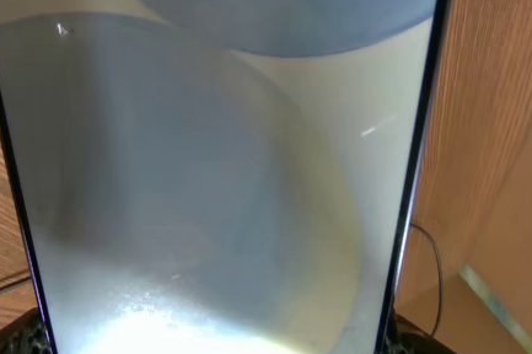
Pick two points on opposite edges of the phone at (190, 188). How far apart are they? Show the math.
True span ≈ 7.5 cm
Edges: (12, 188), (413, 188)
Apparent span = 413 - 12 = 401 px
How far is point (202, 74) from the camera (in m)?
0.066
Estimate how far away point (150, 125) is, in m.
0.069
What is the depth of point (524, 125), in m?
0.470
